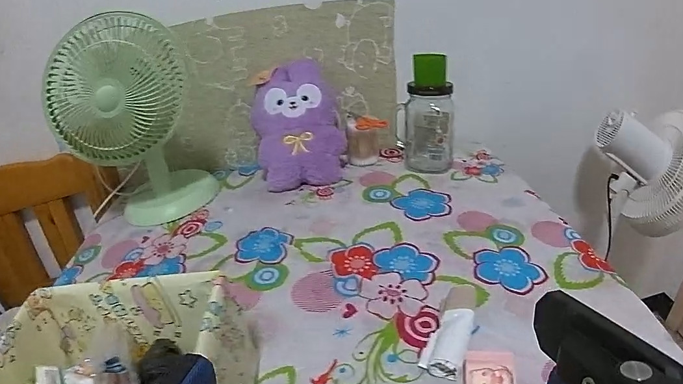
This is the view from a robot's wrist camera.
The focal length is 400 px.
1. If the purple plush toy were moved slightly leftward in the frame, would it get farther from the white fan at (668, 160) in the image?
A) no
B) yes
B) yes
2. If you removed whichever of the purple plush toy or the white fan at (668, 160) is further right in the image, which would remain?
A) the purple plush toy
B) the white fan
A) the purple plush toy
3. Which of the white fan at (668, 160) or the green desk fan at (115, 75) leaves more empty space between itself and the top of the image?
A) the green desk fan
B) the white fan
B) the white fan
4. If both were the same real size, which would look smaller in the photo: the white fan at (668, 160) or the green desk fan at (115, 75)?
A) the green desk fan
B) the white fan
B) the white fan
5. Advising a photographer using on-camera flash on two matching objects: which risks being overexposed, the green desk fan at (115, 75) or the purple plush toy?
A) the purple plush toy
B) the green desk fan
B) the green desk fan
